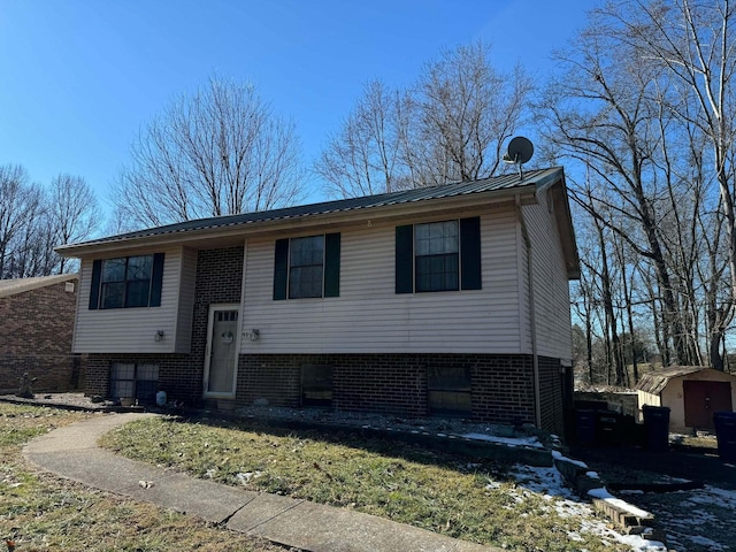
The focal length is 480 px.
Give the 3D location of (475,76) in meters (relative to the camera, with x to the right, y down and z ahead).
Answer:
(5.24, -9.72, 23.17)

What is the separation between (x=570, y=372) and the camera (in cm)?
1492

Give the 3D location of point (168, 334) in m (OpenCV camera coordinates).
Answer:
(-4.72, 1.37, 11.25)

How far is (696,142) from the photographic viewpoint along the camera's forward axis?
20844mm

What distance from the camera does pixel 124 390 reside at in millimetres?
12344

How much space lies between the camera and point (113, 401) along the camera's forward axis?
1169 cm

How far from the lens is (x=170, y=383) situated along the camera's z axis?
1161cm

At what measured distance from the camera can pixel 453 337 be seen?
8.38 metres

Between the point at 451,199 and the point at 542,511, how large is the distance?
5.13m

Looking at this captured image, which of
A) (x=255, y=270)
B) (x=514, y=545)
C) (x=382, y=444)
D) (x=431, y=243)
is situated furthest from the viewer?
(x=255, y=270)

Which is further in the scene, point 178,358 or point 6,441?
point 178,358

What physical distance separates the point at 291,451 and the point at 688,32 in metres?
19.4

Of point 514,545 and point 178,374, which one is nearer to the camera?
point 514,545

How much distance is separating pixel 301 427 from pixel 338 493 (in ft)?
11.7

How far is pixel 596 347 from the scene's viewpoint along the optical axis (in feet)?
117

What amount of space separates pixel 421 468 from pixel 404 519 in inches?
67.6

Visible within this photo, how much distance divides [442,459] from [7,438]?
678 centimetres

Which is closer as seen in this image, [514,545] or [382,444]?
[514,545]

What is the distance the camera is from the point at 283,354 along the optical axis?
10242 mm

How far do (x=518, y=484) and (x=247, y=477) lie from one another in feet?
10.5

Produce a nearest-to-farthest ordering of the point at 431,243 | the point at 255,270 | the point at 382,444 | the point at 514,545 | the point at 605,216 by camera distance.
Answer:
the point at 514,545 < the point at 382,444 < the point at 431,243 < the point at 255,270 < the point at 605,216

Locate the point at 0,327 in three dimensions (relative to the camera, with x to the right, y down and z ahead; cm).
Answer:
(-1287, 179, 1666)

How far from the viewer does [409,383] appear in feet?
29.7
